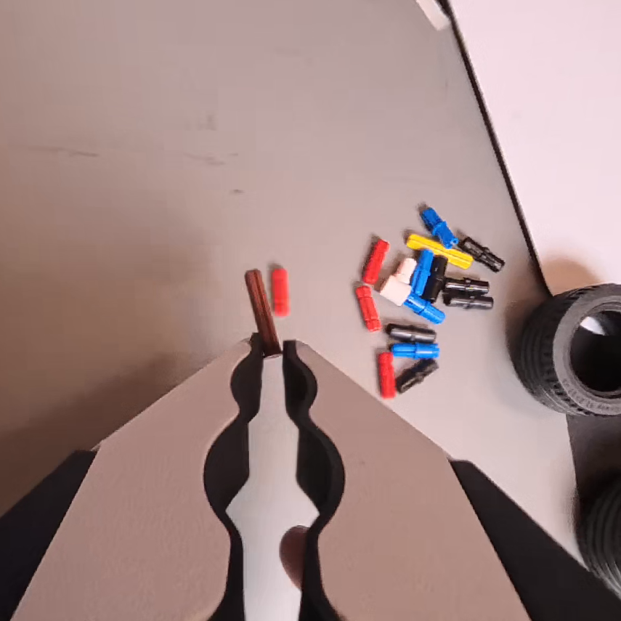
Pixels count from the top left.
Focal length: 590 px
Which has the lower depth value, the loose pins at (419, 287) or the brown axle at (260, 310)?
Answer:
brown axle
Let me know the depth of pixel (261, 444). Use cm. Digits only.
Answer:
18.4
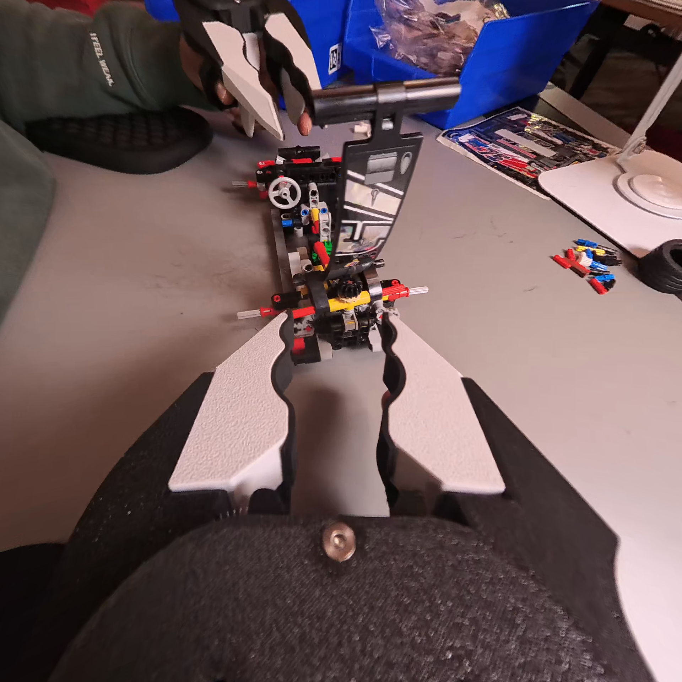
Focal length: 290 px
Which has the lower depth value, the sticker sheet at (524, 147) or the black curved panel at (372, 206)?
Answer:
black curved panel
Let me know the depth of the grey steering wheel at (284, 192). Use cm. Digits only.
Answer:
21.1
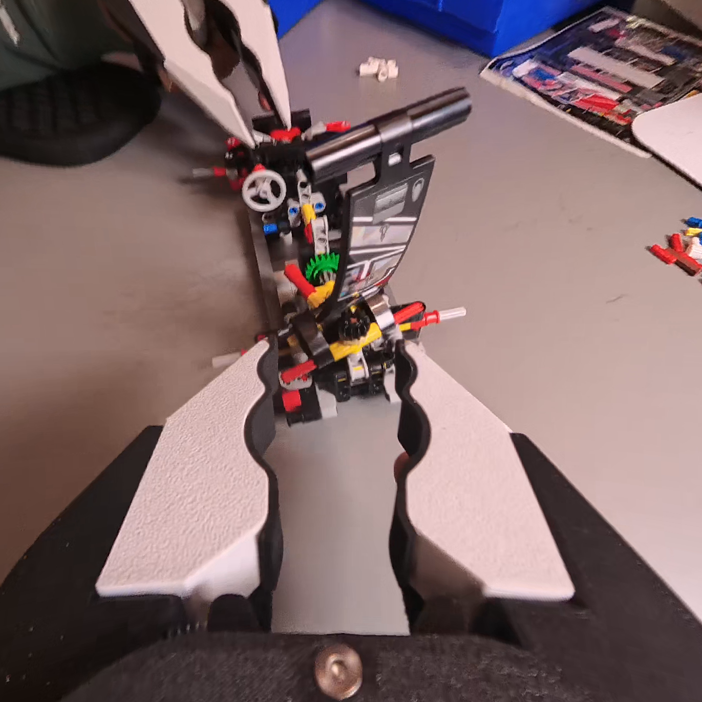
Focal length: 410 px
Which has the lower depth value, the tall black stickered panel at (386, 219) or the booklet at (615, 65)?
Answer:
tall black stickered panel
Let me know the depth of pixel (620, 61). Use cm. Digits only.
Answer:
40.4
